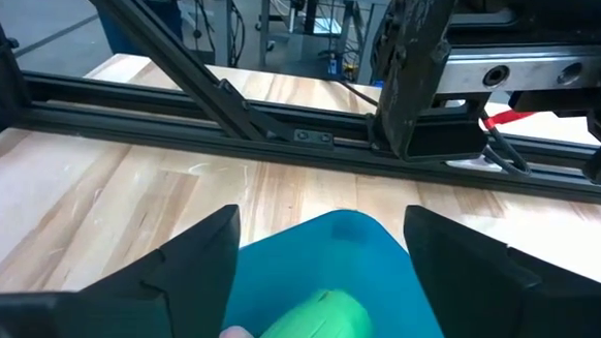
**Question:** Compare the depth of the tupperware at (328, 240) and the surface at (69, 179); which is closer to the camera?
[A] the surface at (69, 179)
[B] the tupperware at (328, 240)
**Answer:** B

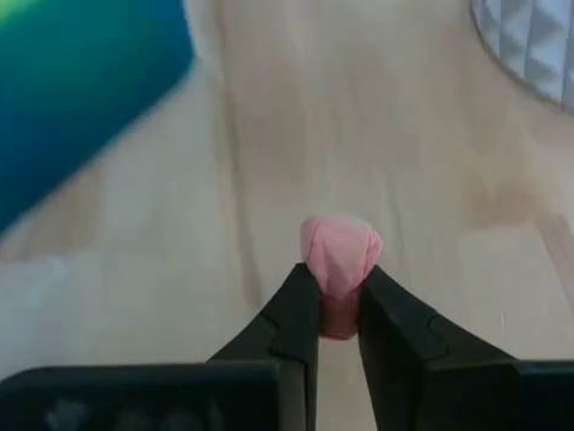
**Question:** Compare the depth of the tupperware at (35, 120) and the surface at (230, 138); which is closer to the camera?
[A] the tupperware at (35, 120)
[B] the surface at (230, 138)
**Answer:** A

